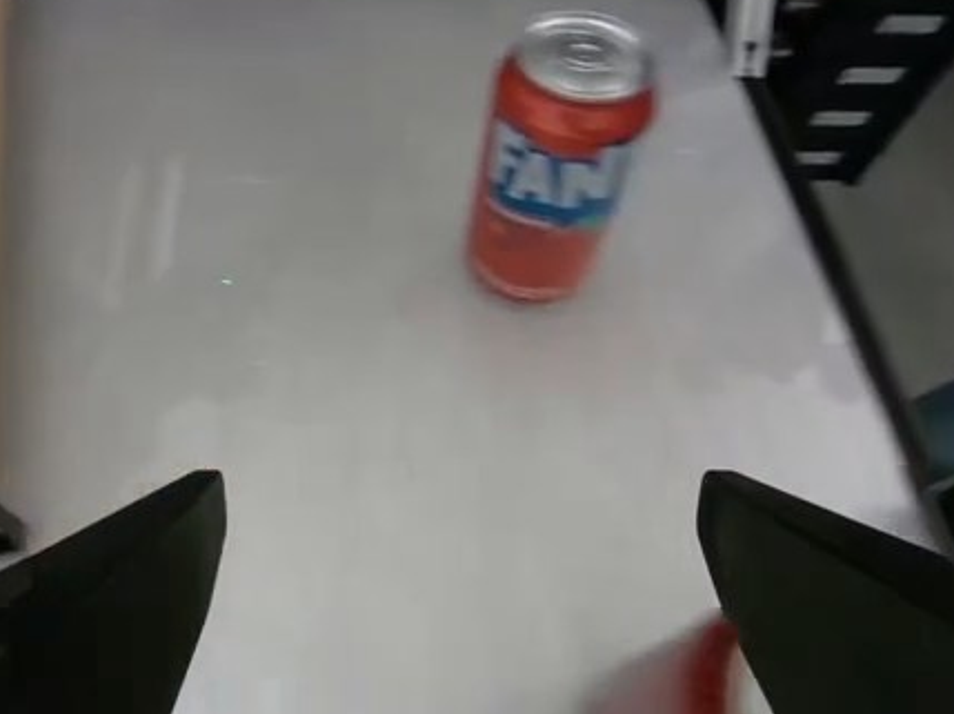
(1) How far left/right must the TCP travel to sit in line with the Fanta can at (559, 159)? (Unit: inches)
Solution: Around 2.1 inches right.
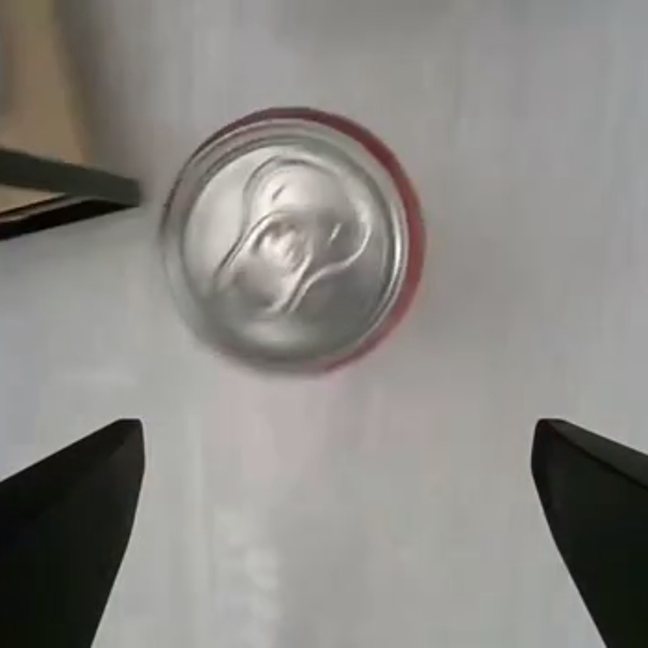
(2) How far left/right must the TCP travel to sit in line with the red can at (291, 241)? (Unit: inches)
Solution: Around 0.3 inches left.
